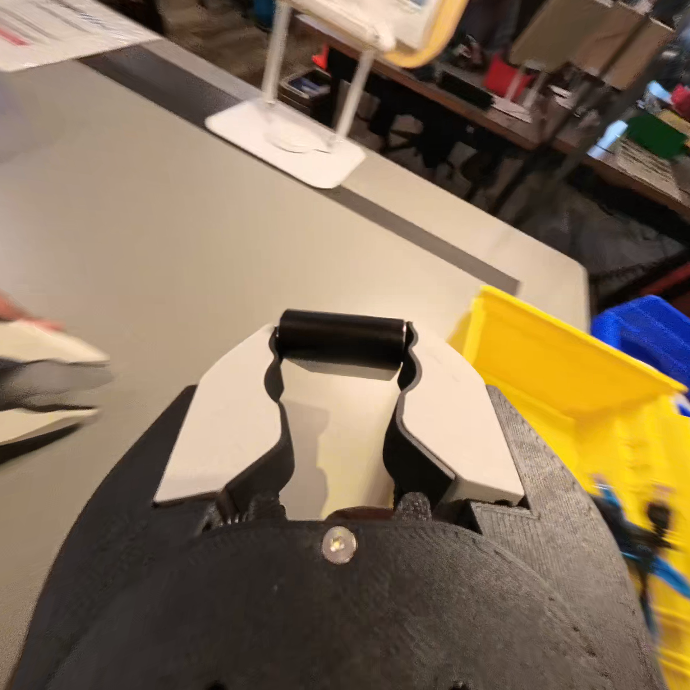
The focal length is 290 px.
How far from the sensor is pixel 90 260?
30.0 centimetres

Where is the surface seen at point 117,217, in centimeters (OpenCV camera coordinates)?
(-26.2, -14.7, 33.3)

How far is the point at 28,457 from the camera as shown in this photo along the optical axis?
0.699 ft

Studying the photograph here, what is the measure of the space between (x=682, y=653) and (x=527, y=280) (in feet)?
1.407

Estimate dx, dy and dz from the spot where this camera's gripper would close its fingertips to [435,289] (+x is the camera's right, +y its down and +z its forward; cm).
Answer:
(12.9, -6.9, 26.6)

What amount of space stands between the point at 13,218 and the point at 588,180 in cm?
192.8

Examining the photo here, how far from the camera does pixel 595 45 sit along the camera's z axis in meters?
1.271

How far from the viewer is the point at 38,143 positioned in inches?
14.01

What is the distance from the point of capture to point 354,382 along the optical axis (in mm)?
310

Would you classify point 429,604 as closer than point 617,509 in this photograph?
Yes

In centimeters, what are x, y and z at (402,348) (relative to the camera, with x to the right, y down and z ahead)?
(2.3, 0.1, 11.5)

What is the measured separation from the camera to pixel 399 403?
0.277ft

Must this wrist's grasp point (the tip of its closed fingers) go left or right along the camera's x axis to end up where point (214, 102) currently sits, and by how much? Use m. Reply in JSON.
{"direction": "left", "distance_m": 0.223}

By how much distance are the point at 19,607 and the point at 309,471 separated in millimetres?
193

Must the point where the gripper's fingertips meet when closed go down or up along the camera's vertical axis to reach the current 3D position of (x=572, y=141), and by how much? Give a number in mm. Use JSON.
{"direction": "up", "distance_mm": 872}

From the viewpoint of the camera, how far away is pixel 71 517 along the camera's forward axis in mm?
204

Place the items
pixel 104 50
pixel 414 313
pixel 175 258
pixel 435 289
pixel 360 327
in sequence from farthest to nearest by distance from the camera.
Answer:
pixel 104 50 > pixel 435 289 > pixel 414 313 > pixel 175 258 > pixel 360 327

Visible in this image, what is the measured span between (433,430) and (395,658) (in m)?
0.045

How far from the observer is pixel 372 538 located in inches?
1.99

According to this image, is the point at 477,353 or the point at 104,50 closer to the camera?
the point at 477,353

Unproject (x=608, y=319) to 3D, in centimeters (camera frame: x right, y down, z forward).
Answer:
(41.3, -4.0, 45.4)

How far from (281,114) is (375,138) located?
6.510 feet

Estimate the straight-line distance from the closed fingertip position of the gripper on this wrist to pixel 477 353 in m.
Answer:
0.250

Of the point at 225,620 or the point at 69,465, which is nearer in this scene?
the point at 225,620

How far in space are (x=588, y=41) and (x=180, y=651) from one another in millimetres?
2097

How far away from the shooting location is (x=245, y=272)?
342mm

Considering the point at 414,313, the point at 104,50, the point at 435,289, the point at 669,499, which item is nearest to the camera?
the point at 669,499
